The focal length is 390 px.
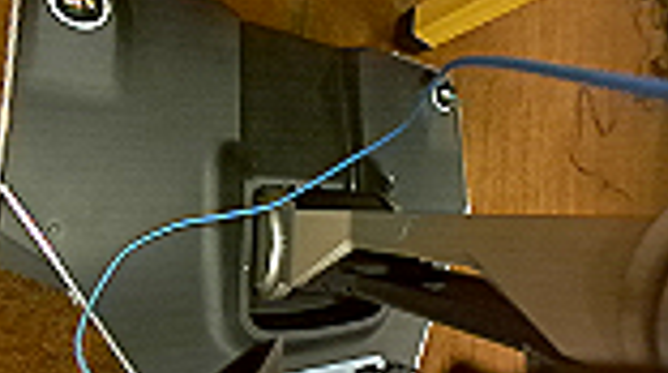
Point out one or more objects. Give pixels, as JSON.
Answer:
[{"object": "blue cable", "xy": [306, 186]}]

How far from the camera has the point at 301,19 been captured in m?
0.863

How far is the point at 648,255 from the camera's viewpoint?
14.5 centimetres

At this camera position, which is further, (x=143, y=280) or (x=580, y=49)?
(x=580, y=49)

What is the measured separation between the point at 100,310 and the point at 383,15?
88.5 centimetres

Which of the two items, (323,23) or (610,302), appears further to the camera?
(323,23)

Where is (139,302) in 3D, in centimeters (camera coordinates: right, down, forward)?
(-20.1, 11.9, 40.0)

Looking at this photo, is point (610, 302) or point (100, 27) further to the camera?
point (100, 27)

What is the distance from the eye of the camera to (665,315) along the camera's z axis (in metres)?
0.135

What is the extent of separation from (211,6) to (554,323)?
48.4 cm

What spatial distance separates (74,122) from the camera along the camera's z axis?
1.269 feet

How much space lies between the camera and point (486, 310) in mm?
224

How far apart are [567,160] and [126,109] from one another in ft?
4.625

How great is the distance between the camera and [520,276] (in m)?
0.190

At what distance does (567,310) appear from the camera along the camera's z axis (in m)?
0.168

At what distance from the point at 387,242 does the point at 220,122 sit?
26.6 centimetres

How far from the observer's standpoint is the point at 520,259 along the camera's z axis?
0.628 feet

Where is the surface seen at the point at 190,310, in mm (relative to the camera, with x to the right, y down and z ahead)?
(-155, 135, 421)
